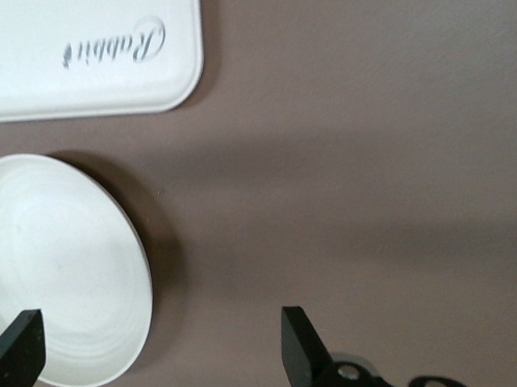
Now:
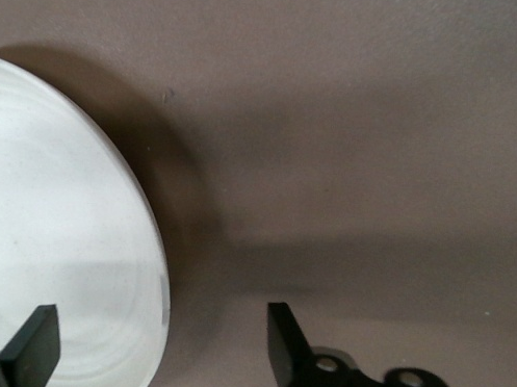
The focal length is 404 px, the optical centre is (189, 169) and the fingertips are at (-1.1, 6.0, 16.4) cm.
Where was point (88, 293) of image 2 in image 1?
[102, 303]
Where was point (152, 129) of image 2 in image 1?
[150, 208]
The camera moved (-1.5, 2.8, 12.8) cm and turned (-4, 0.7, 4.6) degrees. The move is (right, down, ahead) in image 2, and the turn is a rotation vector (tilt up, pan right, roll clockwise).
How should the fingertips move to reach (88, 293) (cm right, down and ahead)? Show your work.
Match in image 1: (102, 303)
Lens distortion: small
Corrected for the turn = (102, 303) rotated by (4, -0.7, -4.6) degrees = (108, 279)
Disparity in x = 108 − 88 = 20 px
Pixels from centre = 108 − 189 = -81 px
Depth = (focal length × move right − pixels from centre × move ahead) / disparity = (404 × (-1.5) − (-81) × 12.8) / 20 = (-606 − (-1036.8)) / 20 = 430.8 / 20 = 21.5 cm
Right of the camera = (x − centre x) × depth / focal length = (88 − 189) × 21.5 / 404 = -5.4 cm
Down from the camera = (y − centre y) × depth / focal length = (293 − 169) × 21.5 / 404 = 6.6 cm
Offset = (right, down, depth) − fingertips = (-5.4, 6.6, 21.5) − (-1.1, 6.0, 16.4) = (-4.3, 0.6, 5.1) cm
Would closing now pinch that exact spot? no
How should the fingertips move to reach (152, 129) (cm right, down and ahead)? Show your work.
Match in image 1: (150, 208)
Lens distortion: small
Corrected for the turn = (150, 208) rotated by (4, -0.7, -4.6) degrees = (147, 183)
Disparity in y = 183 − 129 = 54 px
Pixels from centre = 183 − 169 = 14 px
Depth = (focal length × move down − pixels from centre × move ahead) / disparity = (404 × 2.8 − 14 × 12.8) / 54 = (1131.2 − 179.2) / 54 = 952 / 54 = 17.6 cm
Right of the camera = (x − centre x) × depth / focal length = (152 − 189) × 17.6 / 404 = -1.6 cm
Down from the camera = (y − centre y) × depth / focal length = (129 − 169) × 17.6 / 404 = -1.7 cm
Offset = (right, down, depth) − fingertips = (-1.6, -1.7, 17.6) − (-1.1, 6.0, 16.4) = (-0.5, -7.7, 1.2) cm
Would closing now pinch that exact spot? no
